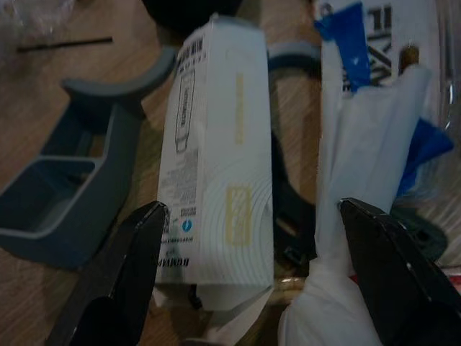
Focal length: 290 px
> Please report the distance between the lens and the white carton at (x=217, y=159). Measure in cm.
12.2 centimetres.
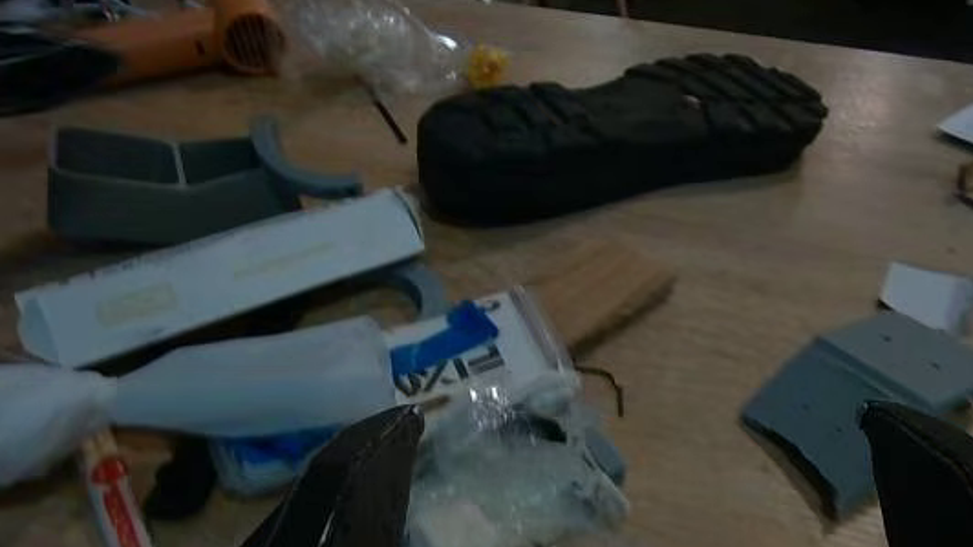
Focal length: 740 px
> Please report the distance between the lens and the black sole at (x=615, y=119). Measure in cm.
31.7 centimetres.
